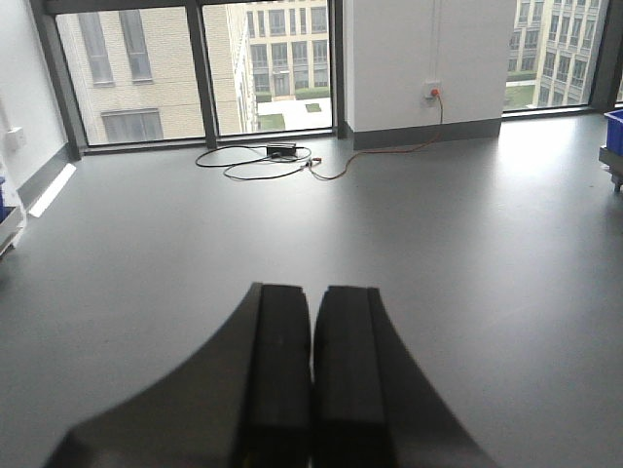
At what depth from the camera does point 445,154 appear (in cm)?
269.6

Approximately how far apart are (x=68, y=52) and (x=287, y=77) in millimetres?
1303

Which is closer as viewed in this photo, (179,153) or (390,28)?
(390,28)

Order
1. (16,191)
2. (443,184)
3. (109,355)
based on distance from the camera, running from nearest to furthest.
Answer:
1. (109,355)
2. (16,191)
3. (443,184)

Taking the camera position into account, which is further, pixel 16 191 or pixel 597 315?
pixel 16 191

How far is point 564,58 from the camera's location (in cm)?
305.5

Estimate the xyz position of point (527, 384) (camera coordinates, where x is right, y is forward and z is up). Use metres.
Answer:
(0.566, 1.216, -0.435)

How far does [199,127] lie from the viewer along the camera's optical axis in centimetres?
307.1

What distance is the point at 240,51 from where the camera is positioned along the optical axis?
2.905 m

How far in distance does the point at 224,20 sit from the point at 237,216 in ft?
4.414

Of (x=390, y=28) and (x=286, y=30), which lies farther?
(x=286, y=30)

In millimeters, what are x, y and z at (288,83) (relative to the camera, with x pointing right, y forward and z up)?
(-82, 2998, 803)

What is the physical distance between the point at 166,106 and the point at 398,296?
2.078 metres

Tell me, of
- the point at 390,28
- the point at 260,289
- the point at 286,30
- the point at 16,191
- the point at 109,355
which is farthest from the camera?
the point at 286,30

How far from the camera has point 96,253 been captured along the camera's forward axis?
6.341 ft

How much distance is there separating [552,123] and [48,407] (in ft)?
10.107

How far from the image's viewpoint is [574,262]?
1680 mm

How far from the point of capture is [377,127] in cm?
281.0

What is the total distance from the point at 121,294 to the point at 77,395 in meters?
0.446

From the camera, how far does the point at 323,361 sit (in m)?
0.097

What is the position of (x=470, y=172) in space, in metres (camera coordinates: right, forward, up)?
(0.855, 2.440, 0.202)

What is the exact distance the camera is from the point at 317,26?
2.881 metres

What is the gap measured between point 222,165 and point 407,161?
1041mm
